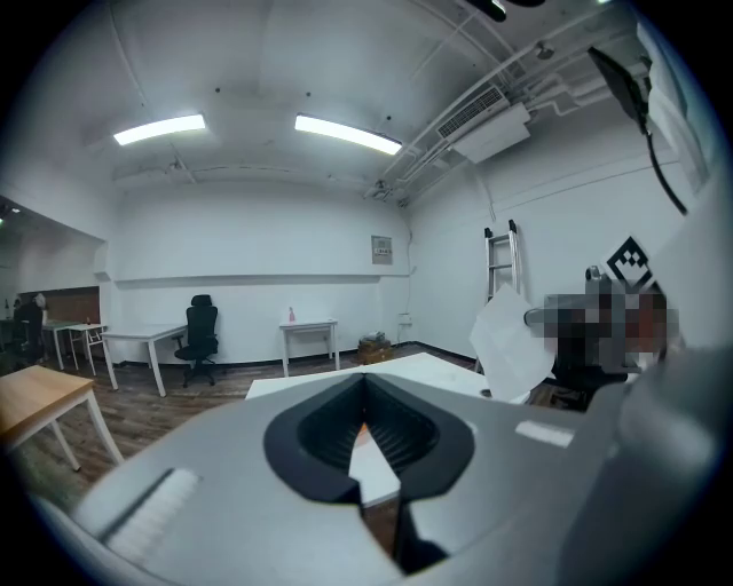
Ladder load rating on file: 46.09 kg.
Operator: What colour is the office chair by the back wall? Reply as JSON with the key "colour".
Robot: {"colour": "black"}
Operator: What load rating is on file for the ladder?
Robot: The ladder's load rating on file is 46.09 kg.
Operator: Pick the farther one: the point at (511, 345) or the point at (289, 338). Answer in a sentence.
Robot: Of the two, the point at (511, 345) and the point at (289, 338), the farther is the point at (289, 338).
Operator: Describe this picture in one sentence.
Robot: A wide-angle view past a gripper's dark jaws shows a white-walled room with tables, an office chair, a ladder against the wall and a partly pixelated area on the right.
